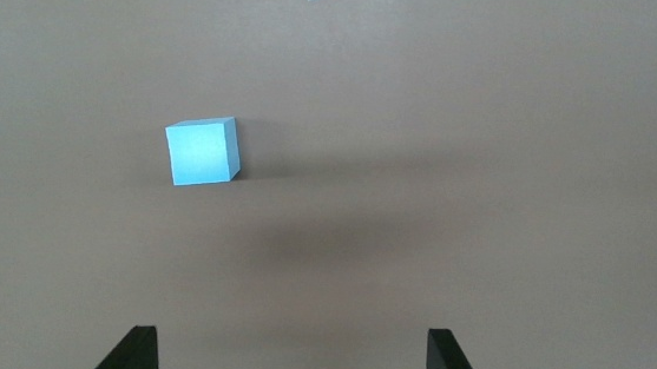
**Question:** What's the approach distance from the fingertips to the blue block at (203, 146)?
A) 7.0 cm
B) 3.5 cm
C) 28.7 cm
D) 14.2 cm
**Answer:** C) 28.7 cm

**Question:** Is the blue block at (203, 146) leftward or rightward of the gripper?
A) left
B) right
**Answer:** A) left

**Question:** How far is the blue block at (203, 146) from the tool's pointing line, up or down, in the wrist camera image?
A) up 5.4 cm
B) down 5.4 cm
**Answer:** A) up 5.4 cm

